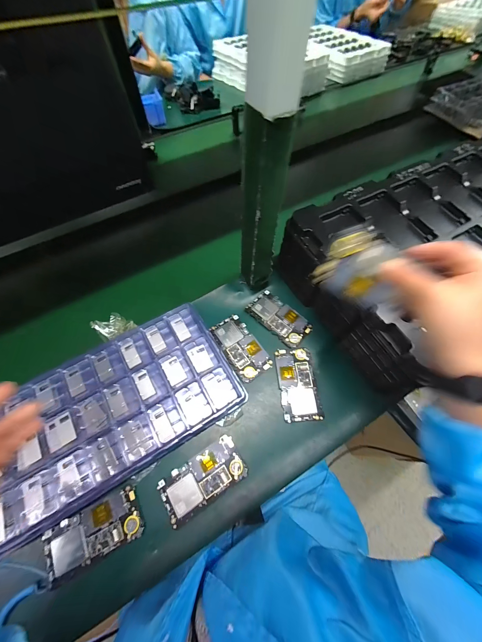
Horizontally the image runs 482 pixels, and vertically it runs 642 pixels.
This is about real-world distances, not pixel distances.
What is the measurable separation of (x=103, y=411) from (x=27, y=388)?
0.127m

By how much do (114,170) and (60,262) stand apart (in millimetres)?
268

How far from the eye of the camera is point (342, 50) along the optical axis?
38.37 inches

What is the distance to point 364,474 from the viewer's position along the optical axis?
99.3 centimetres

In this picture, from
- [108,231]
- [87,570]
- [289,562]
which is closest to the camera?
[289,562]

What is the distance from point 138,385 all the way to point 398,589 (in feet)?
1.206

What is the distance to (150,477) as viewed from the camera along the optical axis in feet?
1.189

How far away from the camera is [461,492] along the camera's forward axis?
0.219 metres

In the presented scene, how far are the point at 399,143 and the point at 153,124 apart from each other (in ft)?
2.843

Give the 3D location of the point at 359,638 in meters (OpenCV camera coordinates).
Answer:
(0.080, 0.215, 0.163)

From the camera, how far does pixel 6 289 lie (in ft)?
1.858

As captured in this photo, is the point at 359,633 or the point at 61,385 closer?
the point at 359,633

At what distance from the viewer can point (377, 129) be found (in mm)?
839

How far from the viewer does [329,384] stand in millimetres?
427

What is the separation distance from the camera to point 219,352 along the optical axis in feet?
1.379

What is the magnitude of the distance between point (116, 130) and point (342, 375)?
0.728 m

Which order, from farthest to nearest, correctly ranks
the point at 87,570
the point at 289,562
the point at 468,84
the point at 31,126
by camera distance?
the point at 468,84
the point at 31,126
the point at 87,570
the point at 289,562

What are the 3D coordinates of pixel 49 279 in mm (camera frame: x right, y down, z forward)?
(-494, -106, 623)

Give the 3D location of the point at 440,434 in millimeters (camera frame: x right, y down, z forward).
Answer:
(193, 109, 232)

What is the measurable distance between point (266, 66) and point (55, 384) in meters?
0.497

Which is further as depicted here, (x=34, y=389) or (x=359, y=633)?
(x=34, y=389)

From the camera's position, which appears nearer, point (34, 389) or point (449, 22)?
point (34, 389)

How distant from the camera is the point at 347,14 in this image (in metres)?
1.204
